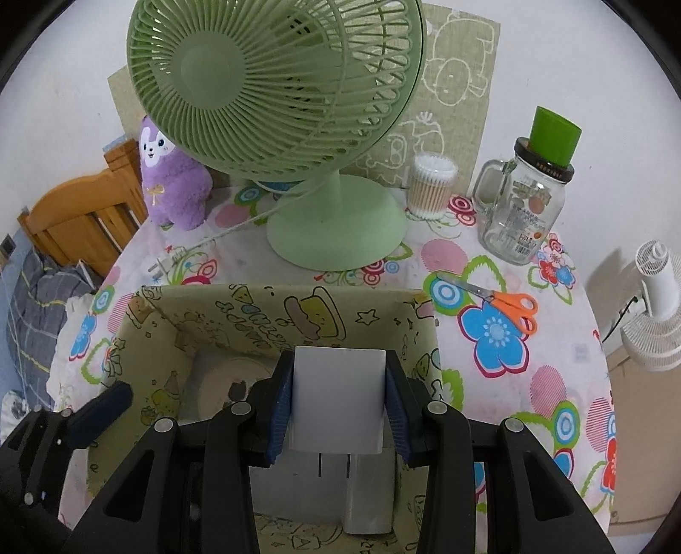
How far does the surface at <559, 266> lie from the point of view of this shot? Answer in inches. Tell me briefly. Seen from the camera, the surface at <559, 266> lies at a depth of 10.7 inches.
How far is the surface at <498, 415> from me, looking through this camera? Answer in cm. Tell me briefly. From where the picture was taken, the surface at <498, 415> is about 18.0 centimetres away.
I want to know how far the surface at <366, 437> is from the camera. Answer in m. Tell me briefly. Looking through the camera, the surface at <366, 437> is about 0.099 metres away.
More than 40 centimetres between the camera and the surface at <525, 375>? No.
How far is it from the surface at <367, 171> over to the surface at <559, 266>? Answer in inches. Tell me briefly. The distance separating the surface at <367, 171> and the surface at <559, 266> is roughly 12.7 inches.
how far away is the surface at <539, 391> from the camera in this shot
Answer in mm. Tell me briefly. Relative to the camera, the surface at <539, 391> sits at a depth of 185 millimetres.
